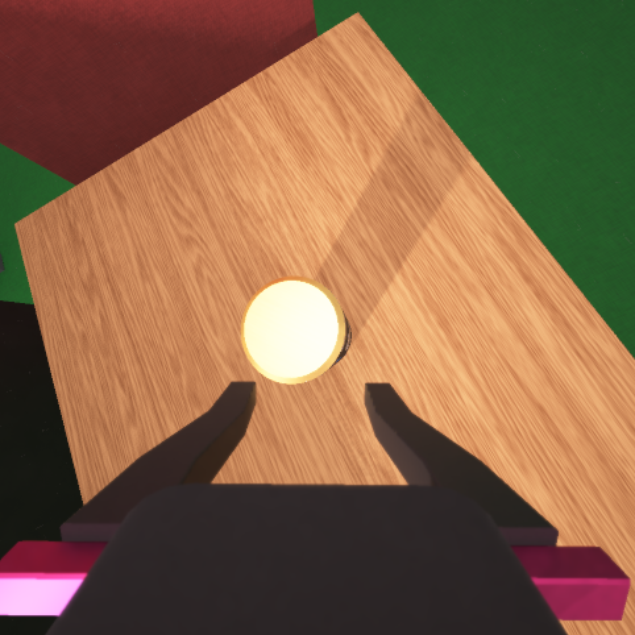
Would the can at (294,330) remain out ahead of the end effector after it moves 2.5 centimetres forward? Yep.
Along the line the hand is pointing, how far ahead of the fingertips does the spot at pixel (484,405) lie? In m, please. 0.13 metres or so.
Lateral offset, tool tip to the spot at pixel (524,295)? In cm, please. Something like 20 centimetres to the right.
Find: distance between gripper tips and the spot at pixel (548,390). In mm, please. Close to 249 millimetres.
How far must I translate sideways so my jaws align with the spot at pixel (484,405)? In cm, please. Probably 15 centimetres to the right.
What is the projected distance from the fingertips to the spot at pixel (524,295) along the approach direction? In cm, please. 15 centimetres.
